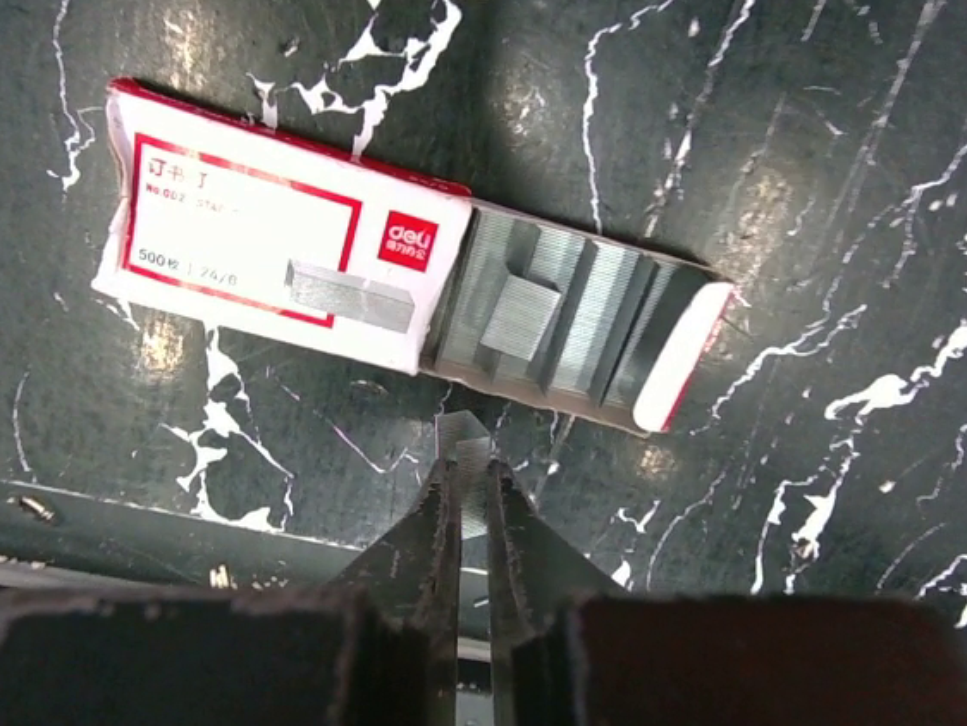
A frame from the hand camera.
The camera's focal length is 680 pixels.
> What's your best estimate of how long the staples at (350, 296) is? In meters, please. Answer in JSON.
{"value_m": 0.026}
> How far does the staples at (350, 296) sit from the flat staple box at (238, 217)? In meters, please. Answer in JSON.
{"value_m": 0.026}
